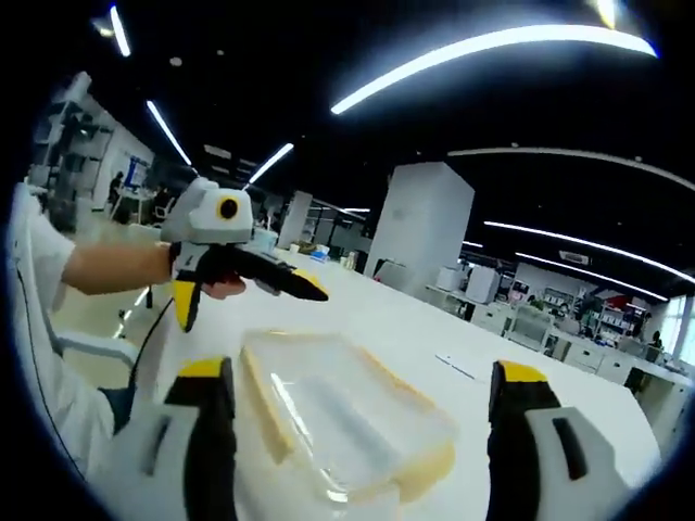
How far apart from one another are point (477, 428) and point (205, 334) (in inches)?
16.87

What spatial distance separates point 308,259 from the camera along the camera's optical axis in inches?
62.97

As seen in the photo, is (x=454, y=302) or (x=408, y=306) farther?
(x=454, y=302)

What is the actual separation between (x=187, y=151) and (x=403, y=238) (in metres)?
5.822

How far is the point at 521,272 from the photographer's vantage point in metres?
4.925

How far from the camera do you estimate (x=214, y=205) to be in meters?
0.204

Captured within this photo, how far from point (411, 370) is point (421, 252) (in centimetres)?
270.5

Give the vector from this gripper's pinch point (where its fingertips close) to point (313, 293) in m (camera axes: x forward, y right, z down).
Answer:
(0.112, -0.061, -0.023)

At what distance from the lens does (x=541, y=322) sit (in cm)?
159.0

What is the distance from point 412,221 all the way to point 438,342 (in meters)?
2.720

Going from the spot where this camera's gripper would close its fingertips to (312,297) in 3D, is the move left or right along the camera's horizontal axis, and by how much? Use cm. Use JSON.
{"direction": "left", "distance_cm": 6.2}

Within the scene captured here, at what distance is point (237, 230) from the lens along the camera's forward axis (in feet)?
0.772

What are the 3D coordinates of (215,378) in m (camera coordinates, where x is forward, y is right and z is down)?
(0.072, -0.060, 0.047)

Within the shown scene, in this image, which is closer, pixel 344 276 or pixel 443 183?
pixel 344 276

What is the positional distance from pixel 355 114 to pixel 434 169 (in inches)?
54.89

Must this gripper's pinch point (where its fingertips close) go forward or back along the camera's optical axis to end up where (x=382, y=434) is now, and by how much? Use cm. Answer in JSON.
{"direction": "forward", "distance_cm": 7.9}

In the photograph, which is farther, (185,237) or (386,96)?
(386,96)

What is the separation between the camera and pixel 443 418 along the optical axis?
0.255 meters

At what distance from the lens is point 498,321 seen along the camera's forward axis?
1.989 metres

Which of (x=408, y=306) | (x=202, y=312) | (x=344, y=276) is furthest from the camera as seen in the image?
(x=344, y=276)

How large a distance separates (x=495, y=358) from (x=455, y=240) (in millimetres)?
3069

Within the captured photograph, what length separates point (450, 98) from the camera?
182.4cm

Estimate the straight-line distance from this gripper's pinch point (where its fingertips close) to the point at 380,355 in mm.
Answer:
333

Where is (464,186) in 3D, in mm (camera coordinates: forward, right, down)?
(3322, 1707, -1268)

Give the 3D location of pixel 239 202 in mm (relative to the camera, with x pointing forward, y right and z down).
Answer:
(225, -135, -69)

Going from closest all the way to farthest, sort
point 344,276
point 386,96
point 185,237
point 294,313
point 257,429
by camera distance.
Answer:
1. point 257,429
2. point 185,237
3. point 294,313
4. point 344,276
5. point 386,96

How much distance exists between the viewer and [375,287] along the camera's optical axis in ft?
4.336
